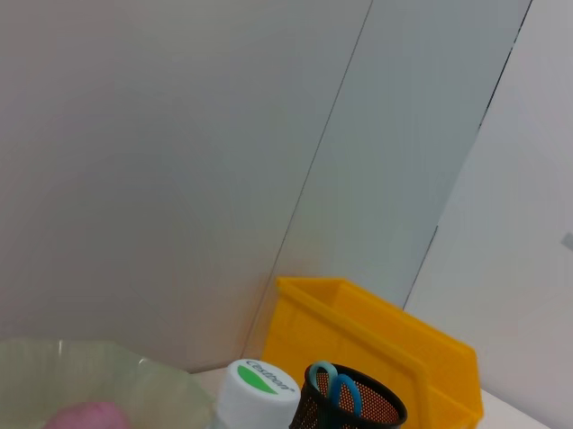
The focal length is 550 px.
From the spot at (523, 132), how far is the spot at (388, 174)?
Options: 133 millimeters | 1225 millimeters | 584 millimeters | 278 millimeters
278 millimeters
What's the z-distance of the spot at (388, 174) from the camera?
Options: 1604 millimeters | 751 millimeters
751 millimeters
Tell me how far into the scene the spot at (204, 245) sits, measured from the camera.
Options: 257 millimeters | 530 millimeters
530 millimeters
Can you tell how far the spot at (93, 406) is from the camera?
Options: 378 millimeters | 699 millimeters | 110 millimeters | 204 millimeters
378 millimeters
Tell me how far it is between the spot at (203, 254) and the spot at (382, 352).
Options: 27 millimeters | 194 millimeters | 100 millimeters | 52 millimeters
194 millimeters
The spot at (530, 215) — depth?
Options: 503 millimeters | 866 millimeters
866 millimeters
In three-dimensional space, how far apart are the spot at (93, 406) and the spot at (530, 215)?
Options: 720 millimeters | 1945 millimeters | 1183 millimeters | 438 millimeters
720 millimeters
